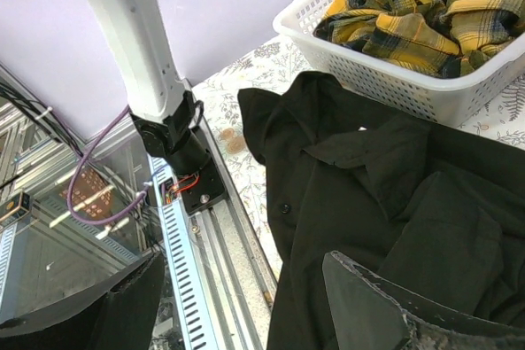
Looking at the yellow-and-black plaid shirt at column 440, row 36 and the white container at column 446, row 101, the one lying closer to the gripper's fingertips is the white container.
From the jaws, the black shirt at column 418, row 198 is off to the right as seen in the photo.
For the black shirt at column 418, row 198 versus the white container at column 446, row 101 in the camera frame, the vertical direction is down.
